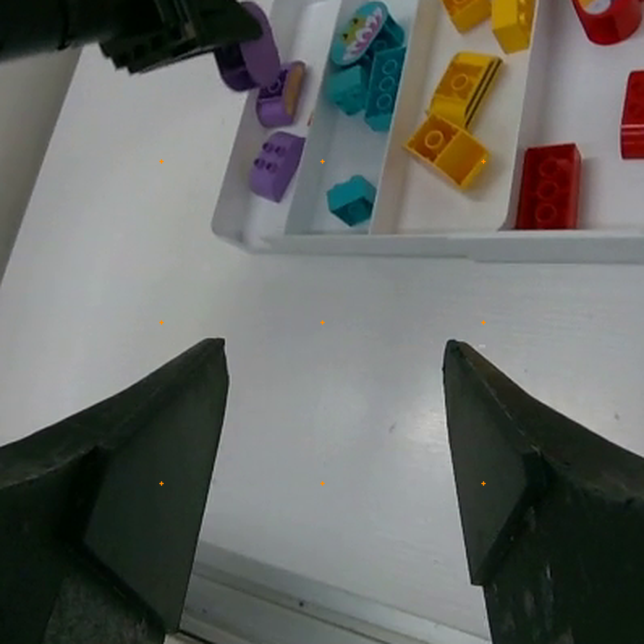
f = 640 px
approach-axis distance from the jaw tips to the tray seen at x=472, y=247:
20.3 centimeters.
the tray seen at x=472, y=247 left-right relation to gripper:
Right.
